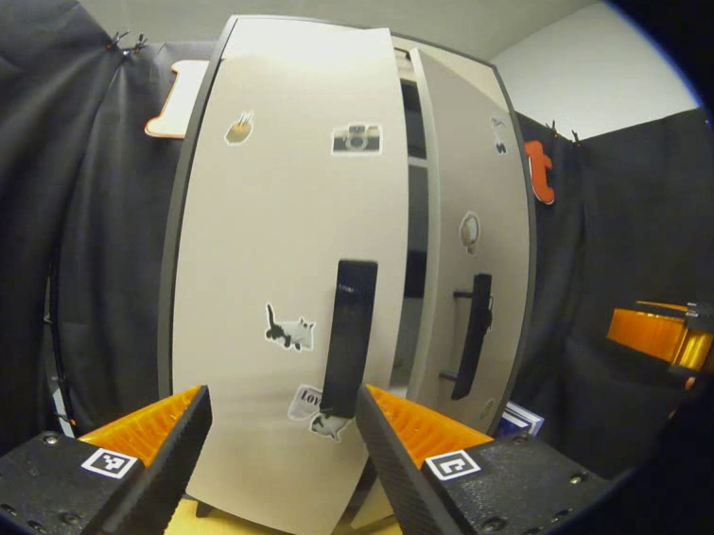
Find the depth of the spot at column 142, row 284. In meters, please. 0.594 meters
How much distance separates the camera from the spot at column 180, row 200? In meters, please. 0.292 meters
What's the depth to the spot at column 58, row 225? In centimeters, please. 43.9 centimeters
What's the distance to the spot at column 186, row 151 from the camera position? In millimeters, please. 296 millimeters
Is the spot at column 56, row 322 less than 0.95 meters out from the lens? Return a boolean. true
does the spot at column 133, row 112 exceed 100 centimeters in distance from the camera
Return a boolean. false
